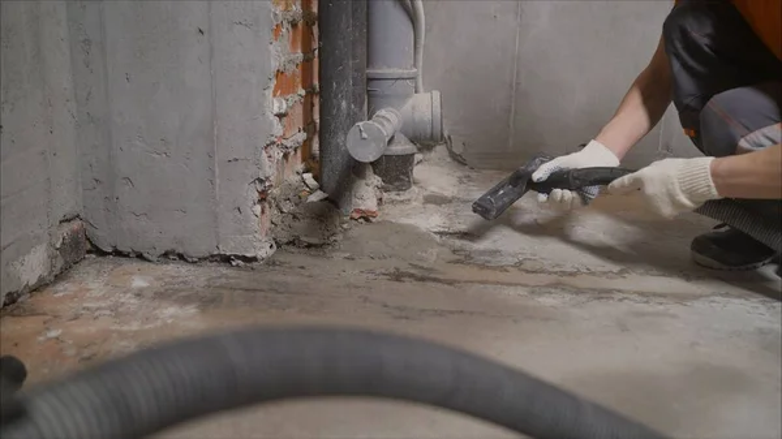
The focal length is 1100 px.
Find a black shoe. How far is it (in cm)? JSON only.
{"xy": [730, 250], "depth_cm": 210.8}
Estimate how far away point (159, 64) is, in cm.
194.6
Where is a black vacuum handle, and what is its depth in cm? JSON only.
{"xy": [579, 179], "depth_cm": 208.0}
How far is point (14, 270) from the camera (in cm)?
183.2
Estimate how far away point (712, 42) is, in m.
2.046
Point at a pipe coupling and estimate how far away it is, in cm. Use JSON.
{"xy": [373, 134], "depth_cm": 211.1}
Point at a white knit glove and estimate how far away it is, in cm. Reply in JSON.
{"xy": [670, 185], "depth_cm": 192.5}
